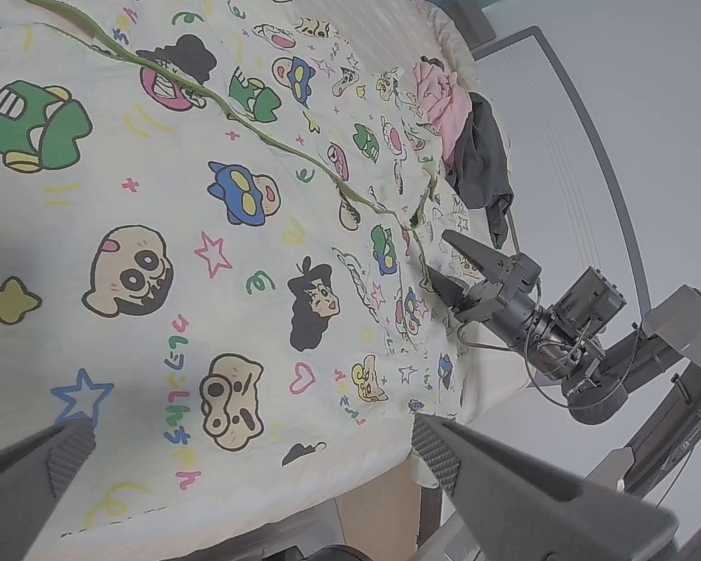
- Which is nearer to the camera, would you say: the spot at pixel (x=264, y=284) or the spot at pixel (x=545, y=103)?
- the spot at pixel (x=264, y=284)
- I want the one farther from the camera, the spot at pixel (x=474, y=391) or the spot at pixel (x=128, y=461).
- the spot at pixel (x=474, y=391)
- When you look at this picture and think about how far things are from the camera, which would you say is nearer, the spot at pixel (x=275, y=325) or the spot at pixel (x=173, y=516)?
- the spot at pixel (x=173, y=516)
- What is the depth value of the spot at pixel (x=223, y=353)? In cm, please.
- around 15.9 cm
